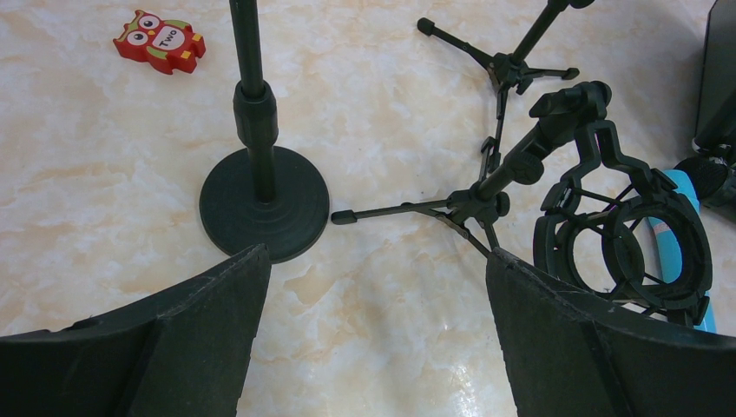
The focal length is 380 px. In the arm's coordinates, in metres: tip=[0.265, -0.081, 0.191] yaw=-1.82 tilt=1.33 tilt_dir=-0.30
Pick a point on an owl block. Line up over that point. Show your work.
Owl block: at (160, 43)
Spot straight below the gripper: (333, 326)
Offset right in the image: about -0.182 m
Offset up in the image: about 0.252 m
Image right, in the arm's axes = (cos(yaw), sin(yaw)) = (cos(-1.82), sin(-1.82)) = (-0.247, -0.969)
Image up, in the arm's axes = (-sin(yaw), cos(yaw)) = (0.969, -0.247)
Move = offset right * image right + offset up * image up = -0.182 * (-0.247, -0.969) + 0.252 * (0.969, -0.247) = (0.289, 0.114) m
New position = tip + move = (0.265, -0.081) + (0.289, 0.114) = (0.554, 0.033) m
Distance to move = sqrt(0.289^2 + 0.114^2) = 0.311 m
Lined up to begin with (within 0.02 m)? 0.311 >= 0.02, so no
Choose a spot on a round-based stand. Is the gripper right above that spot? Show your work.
Round-based stand: at (282, 223)
Spot straight below the gripper: (333, 326)
Offset right in the image: about -0.048 m
Offset up in the image: about 0.079 m
Image right, in the arm's axes = (cos(yaw), sin(yaw)) = (cos(-1.82), sin(-1.82)) = (-0.247, -0.969)
Image up, in the arm's axes = (-sin(yaw), cos(yaw)) = (0.969, -0.247)
Move = offset right * image right + offset up * image up = -0.048 * (-0.247, -0.969) + 0.079 * (0.969, -0.247) = (0.088, 0.027) m
New position = tip + move = (0.265, -0.081) + (0.088, 0.027) = (0.353, -0.054) m
Distance to move = sqrt(0.088^2 + 0.027^2) = 0.092 m
Lined up (within 0.02 m)? 0.092 >= 0.02, so no
